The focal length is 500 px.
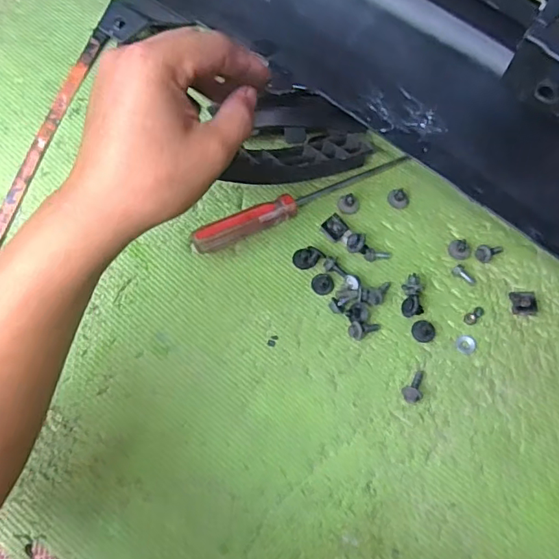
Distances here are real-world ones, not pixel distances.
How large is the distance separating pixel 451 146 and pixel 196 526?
38.4 centimetres

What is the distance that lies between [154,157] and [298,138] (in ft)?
0.724

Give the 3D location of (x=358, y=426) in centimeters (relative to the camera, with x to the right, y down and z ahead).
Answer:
(6.3, 11.6, 38.5)

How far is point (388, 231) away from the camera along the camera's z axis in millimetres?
456

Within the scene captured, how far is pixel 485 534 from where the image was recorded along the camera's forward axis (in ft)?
1.135

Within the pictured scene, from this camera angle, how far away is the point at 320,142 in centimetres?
47.2

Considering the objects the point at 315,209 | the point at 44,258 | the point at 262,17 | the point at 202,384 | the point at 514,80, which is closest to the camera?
the point at 44,258

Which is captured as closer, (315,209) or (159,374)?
(159,374)

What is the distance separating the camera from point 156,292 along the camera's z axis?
0.430 metres

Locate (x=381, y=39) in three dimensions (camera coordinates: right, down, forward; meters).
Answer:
(0.099, -0.230, 0.486)

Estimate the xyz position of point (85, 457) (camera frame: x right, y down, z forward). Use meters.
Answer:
(-0.149, 0.138, 0.389)

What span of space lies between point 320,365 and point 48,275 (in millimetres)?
218

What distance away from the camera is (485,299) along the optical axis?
42.3cm

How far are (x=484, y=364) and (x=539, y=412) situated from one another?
0.179ft

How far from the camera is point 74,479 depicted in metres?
0.385

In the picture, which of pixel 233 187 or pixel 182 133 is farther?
pixel 233 187

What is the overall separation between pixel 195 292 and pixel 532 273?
298 mm

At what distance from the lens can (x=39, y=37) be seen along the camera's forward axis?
0.503 meters

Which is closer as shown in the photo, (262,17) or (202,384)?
(202,384)

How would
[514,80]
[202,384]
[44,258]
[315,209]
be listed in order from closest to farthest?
[44,258] → [514,80] → [202,384] → [315,209]

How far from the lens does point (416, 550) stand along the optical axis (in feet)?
1.144

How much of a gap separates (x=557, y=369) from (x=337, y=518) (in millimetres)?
213

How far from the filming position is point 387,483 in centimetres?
36.8
